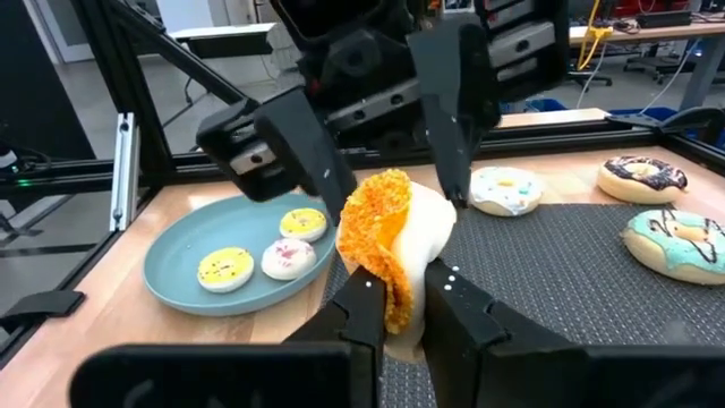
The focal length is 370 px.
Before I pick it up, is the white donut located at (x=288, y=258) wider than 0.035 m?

yes

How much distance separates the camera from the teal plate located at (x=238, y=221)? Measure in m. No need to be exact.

0.41

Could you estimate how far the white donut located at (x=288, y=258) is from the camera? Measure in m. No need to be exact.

0.33

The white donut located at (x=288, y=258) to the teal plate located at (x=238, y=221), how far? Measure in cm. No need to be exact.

12

